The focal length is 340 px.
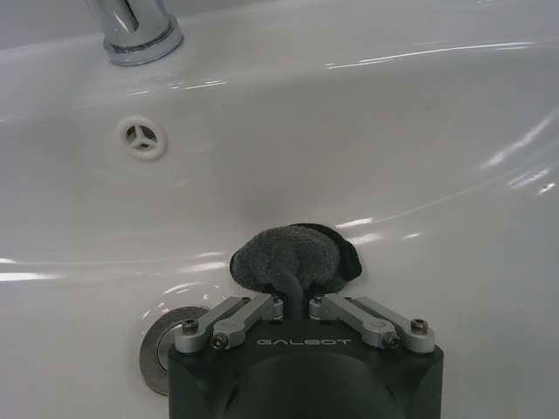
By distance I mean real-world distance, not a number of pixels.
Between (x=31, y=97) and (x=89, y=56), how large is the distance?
4.1cm

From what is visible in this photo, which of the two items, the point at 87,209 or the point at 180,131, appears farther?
the point at 87,209

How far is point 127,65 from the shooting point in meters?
0.193

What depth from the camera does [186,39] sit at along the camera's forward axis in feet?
0.638

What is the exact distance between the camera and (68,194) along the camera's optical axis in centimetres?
22.5

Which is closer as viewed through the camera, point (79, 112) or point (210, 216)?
point (79, 112)

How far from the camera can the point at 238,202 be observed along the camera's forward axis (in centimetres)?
22.9

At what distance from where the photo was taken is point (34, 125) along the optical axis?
0.645 ft

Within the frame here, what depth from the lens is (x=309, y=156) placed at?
0.683 feet

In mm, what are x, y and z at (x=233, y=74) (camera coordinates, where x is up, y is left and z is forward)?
(74, 22, 182)

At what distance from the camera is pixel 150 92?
18.6cm

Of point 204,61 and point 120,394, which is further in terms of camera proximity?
point 120,394

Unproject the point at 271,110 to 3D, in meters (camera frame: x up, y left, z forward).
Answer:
(0.056, 0.002, 0.189)

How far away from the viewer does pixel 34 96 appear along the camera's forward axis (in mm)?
193

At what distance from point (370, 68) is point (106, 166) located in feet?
0.544

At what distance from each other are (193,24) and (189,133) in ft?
0.216

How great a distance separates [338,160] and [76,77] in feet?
0.533

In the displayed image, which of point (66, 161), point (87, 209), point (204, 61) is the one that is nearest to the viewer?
point (204, 61)

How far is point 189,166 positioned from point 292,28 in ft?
0.325

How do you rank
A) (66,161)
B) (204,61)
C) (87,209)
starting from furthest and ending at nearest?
1. (87,209)
2. (66,161)
3. (204,61)

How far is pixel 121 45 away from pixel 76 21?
54 mm

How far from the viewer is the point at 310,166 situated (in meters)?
0.213

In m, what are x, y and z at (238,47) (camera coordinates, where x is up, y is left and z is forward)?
(0.091, 0.020, 0.189)
